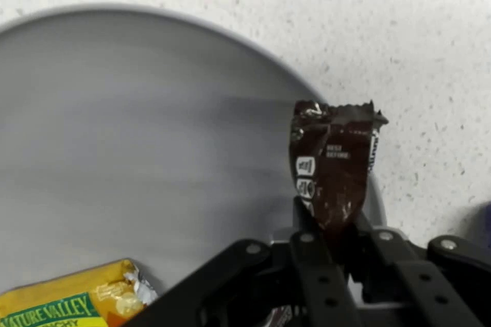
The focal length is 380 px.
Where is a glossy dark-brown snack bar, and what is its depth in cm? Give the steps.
Location: (336, 160)
Opposite edges: (290, 162), (367, 185)
Size in pixels = sqrt((367 - 290)**2 + (185 - 162)**2) = 80 px
Actual size ~ 2.8 cm
Depth = focal length * actual size / size in pixels = 380 * 2.8 / 80 = 13.3 cm
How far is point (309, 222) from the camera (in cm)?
13.9
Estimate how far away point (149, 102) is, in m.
0.185
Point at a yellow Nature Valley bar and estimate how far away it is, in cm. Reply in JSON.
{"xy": [57, 314], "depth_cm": 21.2}
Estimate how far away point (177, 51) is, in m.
0.172
